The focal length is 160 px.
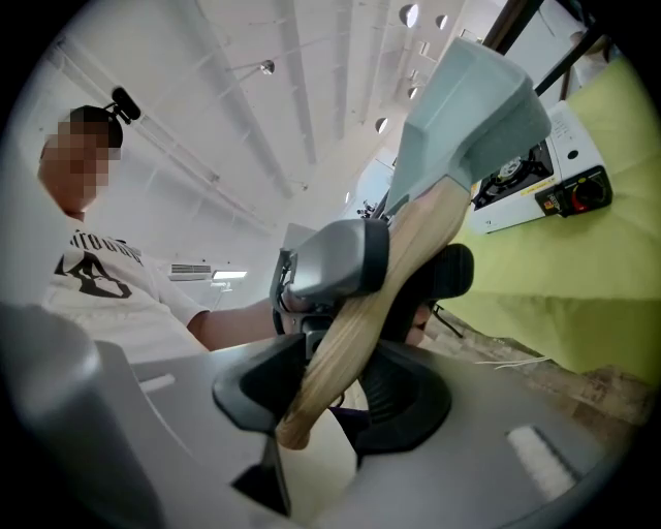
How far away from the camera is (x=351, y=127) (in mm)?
4998

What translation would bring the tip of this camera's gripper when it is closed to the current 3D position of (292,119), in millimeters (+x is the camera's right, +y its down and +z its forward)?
(-964, -3309, 2851)

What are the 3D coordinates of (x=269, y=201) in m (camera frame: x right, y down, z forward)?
(-1.841, -1.535, 4.148)

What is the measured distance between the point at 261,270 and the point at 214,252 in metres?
1.898

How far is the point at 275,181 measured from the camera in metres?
3.878

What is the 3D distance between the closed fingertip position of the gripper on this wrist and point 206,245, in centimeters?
370.4

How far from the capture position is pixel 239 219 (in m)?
3.301

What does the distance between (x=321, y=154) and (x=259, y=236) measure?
3.584 metres

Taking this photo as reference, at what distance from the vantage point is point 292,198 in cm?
504.1

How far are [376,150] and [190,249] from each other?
22.027 feet

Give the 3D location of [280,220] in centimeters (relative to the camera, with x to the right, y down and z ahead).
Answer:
(-176.3, -116.7, 497.1)

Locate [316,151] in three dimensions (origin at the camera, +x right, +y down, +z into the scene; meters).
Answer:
(-0.562, -3.467, 4.612)

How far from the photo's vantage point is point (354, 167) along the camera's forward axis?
5374 mm

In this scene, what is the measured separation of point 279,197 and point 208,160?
2668 mm

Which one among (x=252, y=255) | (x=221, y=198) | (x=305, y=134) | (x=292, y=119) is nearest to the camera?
(x=221, y=198)

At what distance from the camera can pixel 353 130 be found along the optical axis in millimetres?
5074

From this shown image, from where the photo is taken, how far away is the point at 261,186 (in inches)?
138.93

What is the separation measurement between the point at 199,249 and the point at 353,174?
5311mm

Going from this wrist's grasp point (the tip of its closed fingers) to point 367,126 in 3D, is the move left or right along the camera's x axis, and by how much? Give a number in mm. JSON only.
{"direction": "right", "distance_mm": 1348}

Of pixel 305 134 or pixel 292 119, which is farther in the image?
pixel 305 134

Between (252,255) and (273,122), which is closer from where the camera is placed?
(273,122)

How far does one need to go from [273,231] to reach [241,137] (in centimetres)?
307.9

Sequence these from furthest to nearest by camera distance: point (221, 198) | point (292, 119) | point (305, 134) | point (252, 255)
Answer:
point (252, 255), point (305, 134), point (292, 119), point (221, 198)

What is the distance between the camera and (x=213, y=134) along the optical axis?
1.681 metres

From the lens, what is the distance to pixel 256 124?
6.903ft
